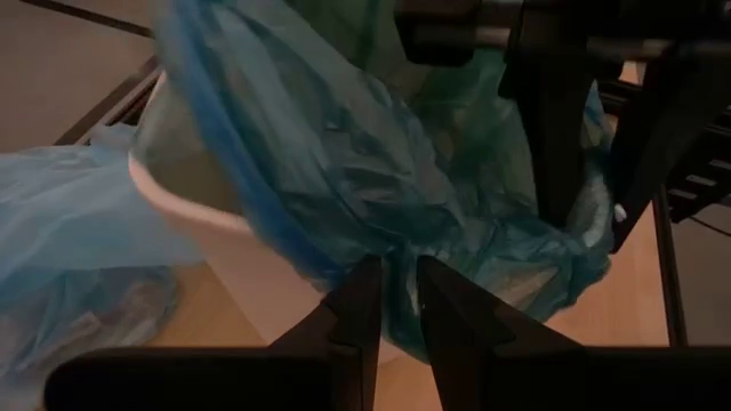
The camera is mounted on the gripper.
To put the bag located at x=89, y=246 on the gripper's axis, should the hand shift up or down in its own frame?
down

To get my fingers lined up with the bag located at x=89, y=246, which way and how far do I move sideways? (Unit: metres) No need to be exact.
0.23 metres left

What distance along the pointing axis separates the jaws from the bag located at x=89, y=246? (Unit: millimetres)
159 millimetres

